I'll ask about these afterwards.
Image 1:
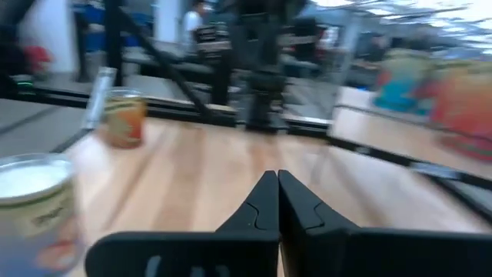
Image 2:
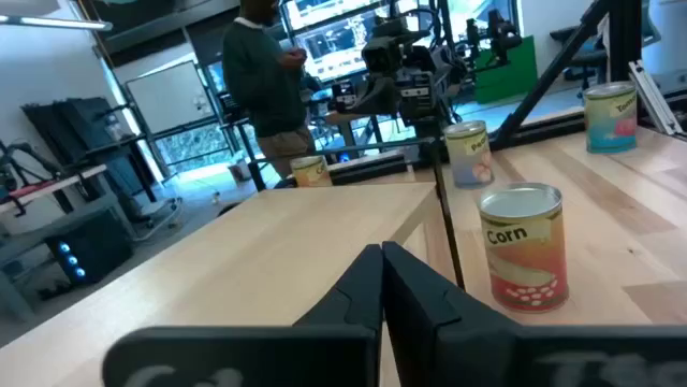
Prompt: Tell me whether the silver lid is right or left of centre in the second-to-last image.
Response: left

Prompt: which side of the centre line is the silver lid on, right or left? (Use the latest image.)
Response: right

